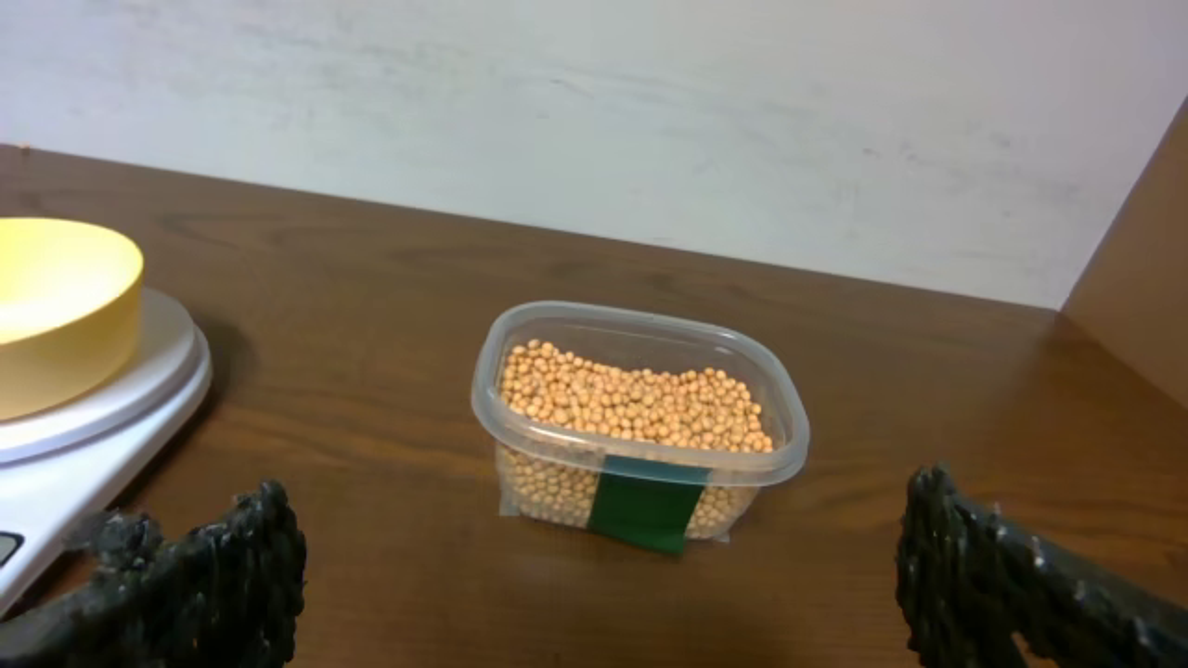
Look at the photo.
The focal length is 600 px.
Operator: To put the green label at the bowl at pixel x=71, y=262, which way in the frame must it move? Answer with up or down.
Robot: up
Operator: With an aperture of 200 mm, is the gripper wide enough for the container at pixel x=550, y=455? True or false?
Robot: True.
Operator: Which horizontal direction does the container at pixel x=550, y=455 take toward the bowl at pixel x=71, y=262 in this image, right or left?
Robot: left
